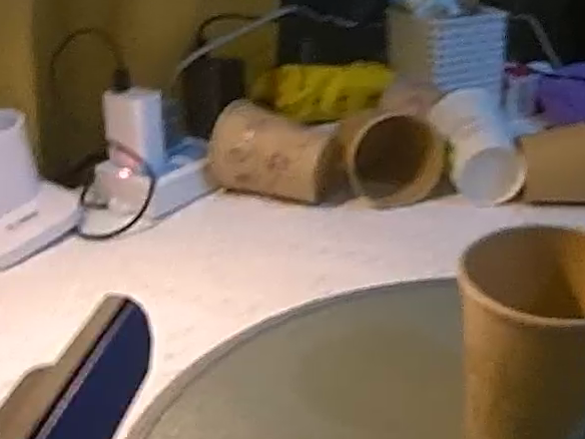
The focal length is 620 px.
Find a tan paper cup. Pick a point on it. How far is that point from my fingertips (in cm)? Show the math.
Where the fingertips would meet: at (376, 298), depth ~ 13.1 cm
Tan paper cup: at (263, 153), depth ~ 44.2 cm
Ahead = object depth - fingertip depth = 44.2 - 13.1 = 31.1 cm
Right of the fingertips ~ -8.2 cm
Down from the fingertips ~ -2.4 cm
Distance = sqrt(ahead**2 + right**2 + down**2) = sqrt(31.1**2 + (-8.2)**2 + (-2.4)**2) = 32.3 cm
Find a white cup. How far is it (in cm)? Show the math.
Position in the image: (486, 166)
Opposite edges: (451, 157), (510, 135)
Apparent span = sqrt((510 - 451)**2 + (157 - 135)**2) = 63 px
True span ~ 4.7 cm
Depth = focal length * true span / apparent span = 620 * 4.7 / 63 = 46.3 cm
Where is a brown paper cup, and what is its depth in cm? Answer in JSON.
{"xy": [547, 298], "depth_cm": 25.2}
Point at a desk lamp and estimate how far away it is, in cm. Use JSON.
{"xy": [2, 211], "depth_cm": 37.6}
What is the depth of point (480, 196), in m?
0.456
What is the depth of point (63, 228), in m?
0.385
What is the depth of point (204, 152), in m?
0.479
